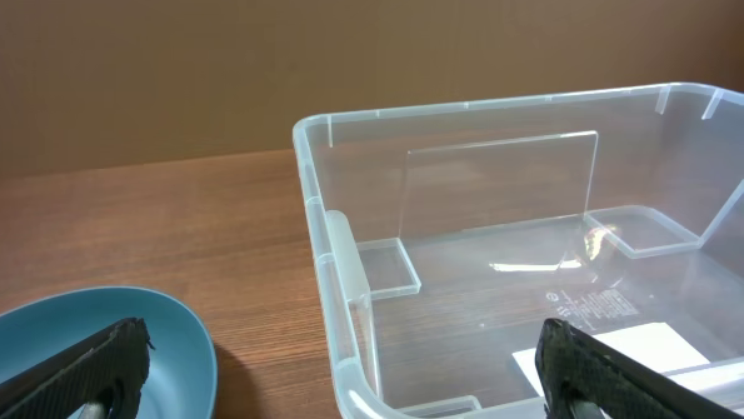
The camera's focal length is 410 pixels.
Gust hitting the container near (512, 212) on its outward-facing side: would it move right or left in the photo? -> Left.
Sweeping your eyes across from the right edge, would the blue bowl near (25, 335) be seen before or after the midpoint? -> After.
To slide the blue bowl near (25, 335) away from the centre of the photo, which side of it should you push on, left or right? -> Right.
